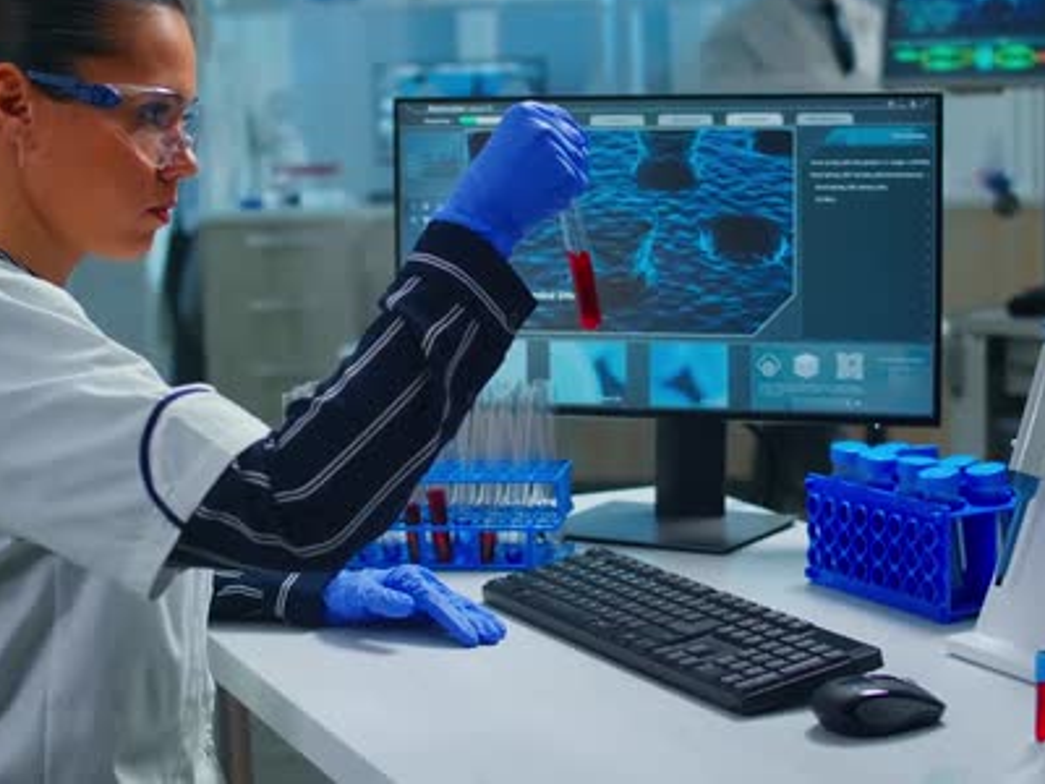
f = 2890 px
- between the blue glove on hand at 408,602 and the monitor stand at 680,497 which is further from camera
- The monitor stand.
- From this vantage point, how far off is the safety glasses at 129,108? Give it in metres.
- About 2.205 metres.
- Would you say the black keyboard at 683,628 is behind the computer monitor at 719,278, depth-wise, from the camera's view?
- No.
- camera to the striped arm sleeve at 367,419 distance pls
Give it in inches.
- About 81.3 inches.
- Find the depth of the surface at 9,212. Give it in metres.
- About 2.236 metres.
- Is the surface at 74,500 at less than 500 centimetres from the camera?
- Yes.
